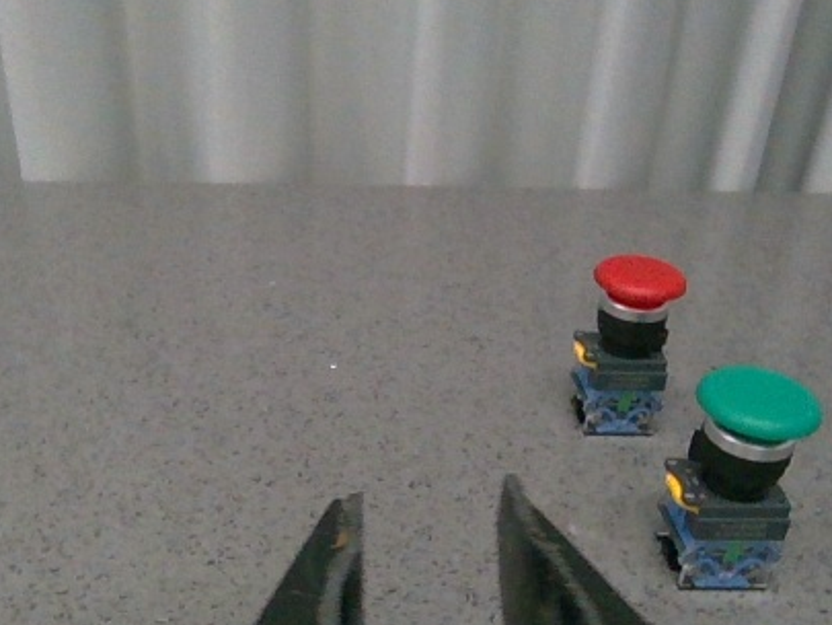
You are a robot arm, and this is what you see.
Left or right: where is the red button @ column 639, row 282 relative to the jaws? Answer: The answer is right.
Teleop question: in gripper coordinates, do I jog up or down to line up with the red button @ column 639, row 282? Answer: Move down.
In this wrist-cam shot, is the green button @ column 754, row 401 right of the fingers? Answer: yes
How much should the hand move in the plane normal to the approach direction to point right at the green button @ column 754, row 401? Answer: Move 5.1 inches right and 3.3 inches down.
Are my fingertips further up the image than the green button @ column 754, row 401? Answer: No.
